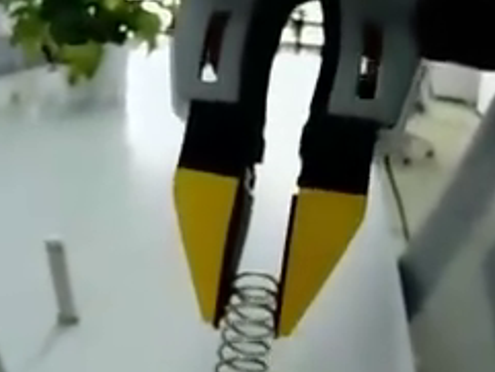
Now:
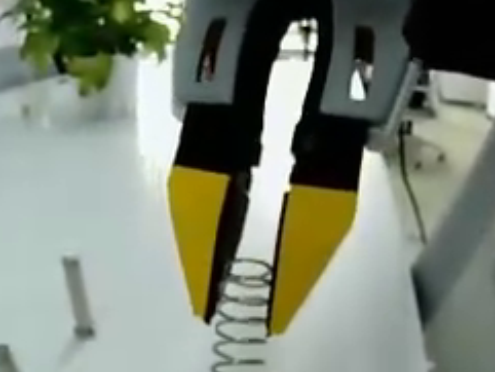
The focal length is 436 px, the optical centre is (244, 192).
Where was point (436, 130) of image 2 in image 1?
[425, 126]
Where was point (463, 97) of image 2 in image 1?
[453, 93]
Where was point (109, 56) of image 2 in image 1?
[99, 44]
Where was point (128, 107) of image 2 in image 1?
[117, 96]
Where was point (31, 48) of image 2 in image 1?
[22, 36]
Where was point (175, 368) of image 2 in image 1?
[162, 359]
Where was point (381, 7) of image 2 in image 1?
moved
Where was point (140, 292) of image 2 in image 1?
[125, 281]
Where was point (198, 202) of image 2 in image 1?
moved
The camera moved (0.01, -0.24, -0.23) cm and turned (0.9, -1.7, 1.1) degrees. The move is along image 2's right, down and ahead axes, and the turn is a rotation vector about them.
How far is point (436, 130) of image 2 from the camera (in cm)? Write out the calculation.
In image 1: (425, 126)
Lens distortion: too large to triangulate
Depth: about 374.1 cm
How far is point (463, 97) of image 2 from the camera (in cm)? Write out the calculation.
In image 1: (453, 93)
Lens distortion: too large to triangulate
Depth: about 419.6 cm
